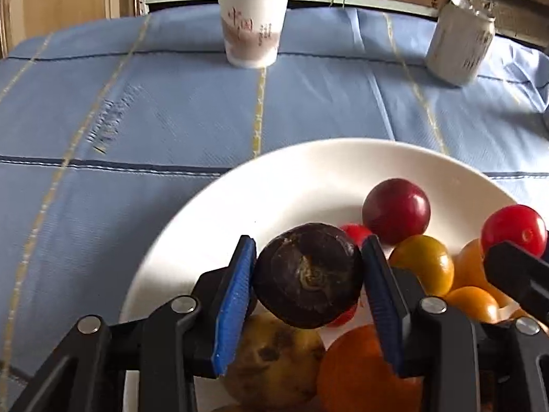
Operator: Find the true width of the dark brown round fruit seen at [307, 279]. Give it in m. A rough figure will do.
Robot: 0.04 metres
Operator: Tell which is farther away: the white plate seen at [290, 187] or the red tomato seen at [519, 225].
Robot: the white plate
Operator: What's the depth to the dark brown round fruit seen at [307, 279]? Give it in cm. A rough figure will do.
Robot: 10 centimetres
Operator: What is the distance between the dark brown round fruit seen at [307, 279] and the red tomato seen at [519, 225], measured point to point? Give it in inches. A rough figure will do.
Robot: 3 inches
